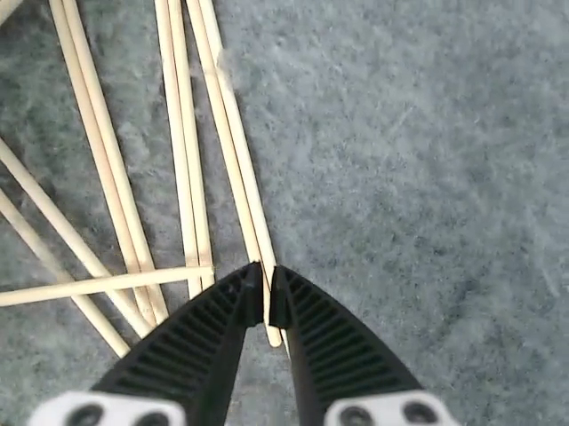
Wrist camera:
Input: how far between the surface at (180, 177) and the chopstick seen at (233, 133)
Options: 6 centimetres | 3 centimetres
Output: 3 centimetres
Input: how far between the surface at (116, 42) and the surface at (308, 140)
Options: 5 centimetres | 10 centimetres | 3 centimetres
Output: 10 centimetres
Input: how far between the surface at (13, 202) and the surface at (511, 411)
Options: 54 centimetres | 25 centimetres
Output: 25 centimetres
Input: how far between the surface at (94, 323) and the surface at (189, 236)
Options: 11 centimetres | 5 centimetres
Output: 5 centimetres
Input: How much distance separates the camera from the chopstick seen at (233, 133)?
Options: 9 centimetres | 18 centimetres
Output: 18 centimetres
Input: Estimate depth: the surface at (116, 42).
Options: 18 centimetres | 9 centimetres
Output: 18 centimetres
